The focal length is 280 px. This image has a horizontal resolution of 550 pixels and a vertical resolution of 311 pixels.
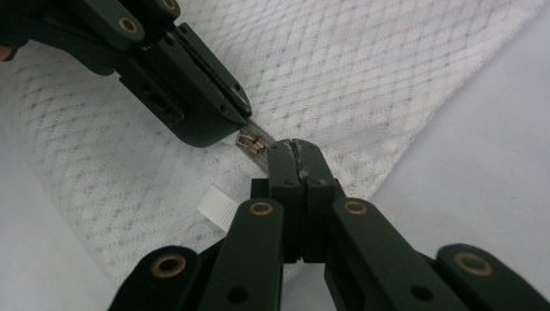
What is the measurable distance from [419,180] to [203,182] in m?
0.085

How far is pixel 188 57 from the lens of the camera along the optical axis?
92mm

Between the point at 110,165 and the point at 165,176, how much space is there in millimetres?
27

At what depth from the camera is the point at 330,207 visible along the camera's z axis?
2.75 inches

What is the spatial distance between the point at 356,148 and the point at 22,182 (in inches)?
5.83

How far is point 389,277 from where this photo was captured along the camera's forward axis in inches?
1.89

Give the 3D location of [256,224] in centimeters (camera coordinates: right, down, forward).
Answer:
(-0.4, 1.5, 6.3)

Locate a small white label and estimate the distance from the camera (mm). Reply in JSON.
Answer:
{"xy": [215, 209], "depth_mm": 80}

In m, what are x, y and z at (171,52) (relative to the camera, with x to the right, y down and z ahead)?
(-0.032, -0.032, 0.087)

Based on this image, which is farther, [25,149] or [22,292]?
[25,149]

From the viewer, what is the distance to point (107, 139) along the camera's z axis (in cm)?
12.7

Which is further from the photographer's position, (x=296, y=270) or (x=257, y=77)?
(x=257, y=77)

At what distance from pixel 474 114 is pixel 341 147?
0.055 metres

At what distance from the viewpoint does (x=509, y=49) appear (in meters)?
0.121

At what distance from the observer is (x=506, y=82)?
0.116 meters

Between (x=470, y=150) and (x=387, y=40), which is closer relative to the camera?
(x=470, y=150)

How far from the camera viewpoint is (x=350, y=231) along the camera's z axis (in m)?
0.060

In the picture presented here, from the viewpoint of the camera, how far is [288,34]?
13.5cm
